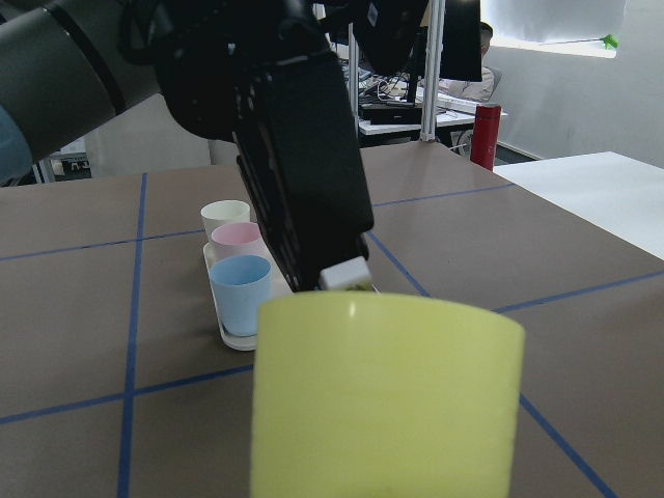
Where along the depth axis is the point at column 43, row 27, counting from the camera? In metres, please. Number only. 0.233
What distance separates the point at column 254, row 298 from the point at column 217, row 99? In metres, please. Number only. 0.390
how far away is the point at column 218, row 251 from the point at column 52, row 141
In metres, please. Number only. 0.420
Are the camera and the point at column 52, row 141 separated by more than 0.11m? Yes
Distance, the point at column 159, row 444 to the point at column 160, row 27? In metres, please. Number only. 0.403
